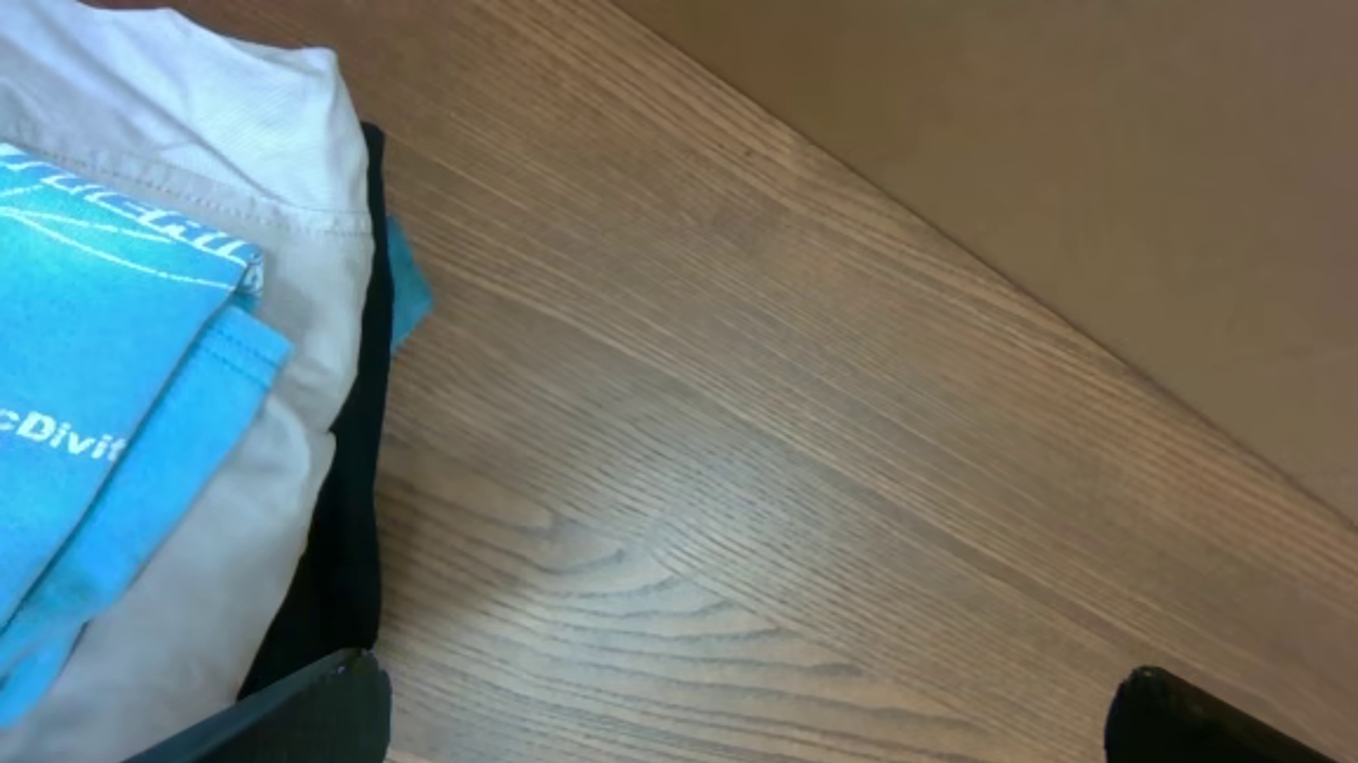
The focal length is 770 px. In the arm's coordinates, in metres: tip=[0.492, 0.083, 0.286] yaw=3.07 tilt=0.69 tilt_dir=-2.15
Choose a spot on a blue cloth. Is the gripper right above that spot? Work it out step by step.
Blue cloth: pixel (200, 419)
Spot straight below the gripper: (526, 566)
Offset right in the picture ~ -0.103 m
Offset up in the picture ~ 0.048 m
Picture right, in the arm's axes = (cos(yaw), sin(yaw)) = (cos(3.07), sin(3.07)) = (-0.997, 0.072)
Picture up, in the arm's axes = (-sin(yaw), cos(yaw)) = (-0.072, -0.997)
Move = offset right * picture right + offset up * picture up = -0.103 * (-0.997, 0.072) + 0.048 * (-0.072, -0.997) = (0.099, -0.055) m
Goal = tip + move = (0.492, 0.083) + (0.099, -0.055) = (0.591, 0.028) m
Distance to move = sqrt(0.099**2 + (-0.055)**2) = 0.113 m
Lined up (within 0.02 m)? 0.113 >= 0.02, so no
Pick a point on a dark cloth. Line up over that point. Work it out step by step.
Dark cloth: pixel (325, 620)
Spot straight below the gripper: (526, 566)
Offset right in the picture ~ -0.077 m
Offset up in the picture ~ -0.017 m
Picture right, in the arm's axes = (cos(yaw), sin(yaw)) = (cos(3.07), sin(3.07)) = (-0.997, 0.072)
Picture up, in the arm's axes = (-sin(yaw), cos(yaw)) = (-0.072, -0.997)
Move = offset right * picture right + offset up * picture up = -0.077 * (-0.997, 0.072) + (-0.017) * (-0.072, -0.997) = (0.078, 0.011) m
Goal = tip + move = (0.492, 0.083) + (0.078, 0.011) = (0.570, 0.094) m
Distance to move = sqrt(0.078**2 + 0.011**2) = 0.079 m
Lined up before the move (within 0.02 m)? 0.079 >= 0.02, so no
